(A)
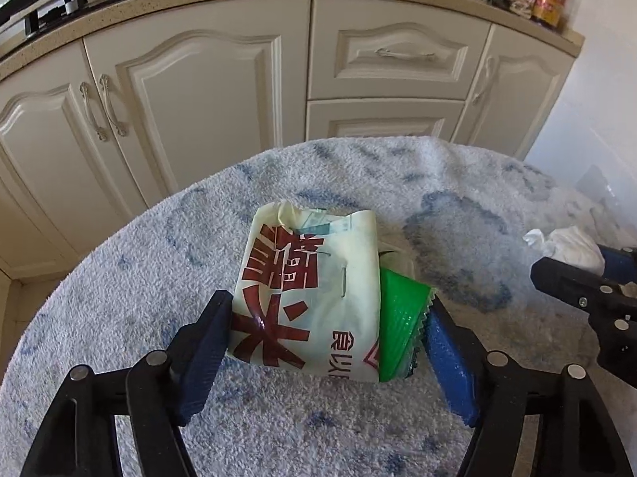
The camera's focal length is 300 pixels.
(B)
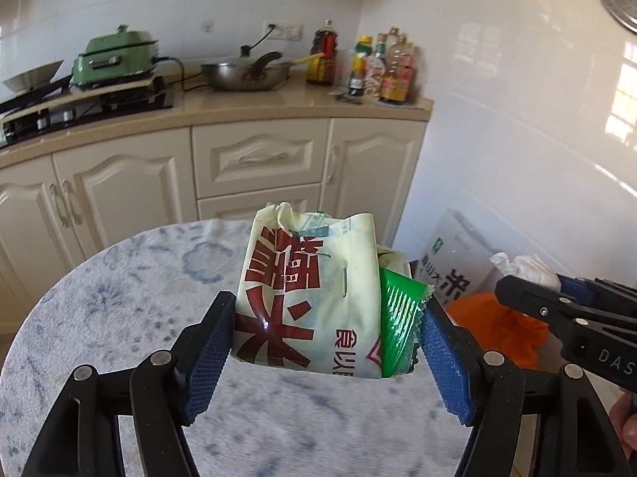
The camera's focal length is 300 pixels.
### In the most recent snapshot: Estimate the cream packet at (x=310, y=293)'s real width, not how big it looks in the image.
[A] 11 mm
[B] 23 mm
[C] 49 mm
[C]

